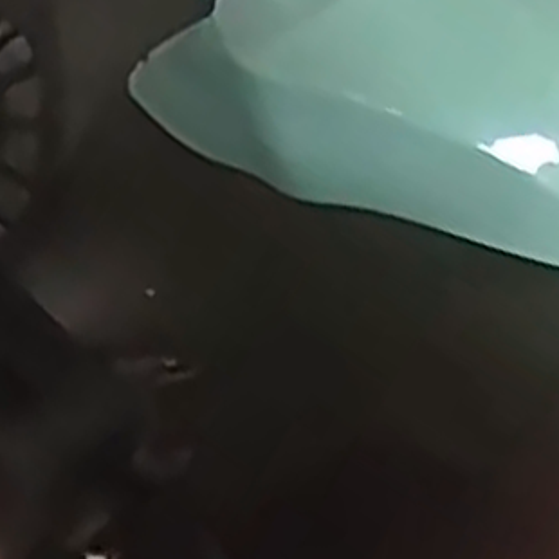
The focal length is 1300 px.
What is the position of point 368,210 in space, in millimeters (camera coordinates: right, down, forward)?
(60, -47, 873)

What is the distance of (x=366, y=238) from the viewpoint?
0.89 metres

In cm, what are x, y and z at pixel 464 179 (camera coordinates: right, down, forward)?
(11.8, -6.4, 82.5)

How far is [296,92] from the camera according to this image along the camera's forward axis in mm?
793

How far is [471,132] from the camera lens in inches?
34.49

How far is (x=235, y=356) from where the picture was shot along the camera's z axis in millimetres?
872

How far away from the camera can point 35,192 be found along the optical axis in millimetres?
901

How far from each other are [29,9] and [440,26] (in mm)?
275

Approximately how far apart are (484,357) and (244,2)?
0.928ft

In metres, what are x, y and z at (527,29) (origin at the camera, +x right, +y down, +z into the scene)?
(0.164, -0.166, 0.847)

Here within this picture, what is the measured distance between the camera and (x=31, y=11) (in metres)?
0.88

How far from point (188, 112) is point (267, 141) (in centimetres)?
9.9

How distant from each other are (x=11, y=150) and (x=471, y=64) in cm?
31.0

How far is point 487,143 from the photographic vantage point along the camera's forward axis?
88.3 cm

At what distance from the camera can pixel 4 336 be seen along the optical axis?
0.72 m

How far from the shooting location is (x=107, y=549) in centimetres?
71.3

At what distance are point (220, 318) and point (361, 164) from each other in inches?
5.77

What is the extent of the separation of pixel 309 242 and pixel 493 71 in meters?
0.17
